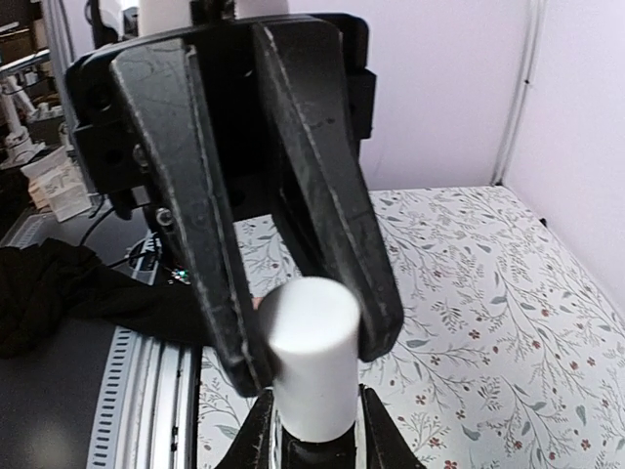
> how far to the white cap at (311, 315) from the fingertips
[cm] A rough figure will do. Number only.
6
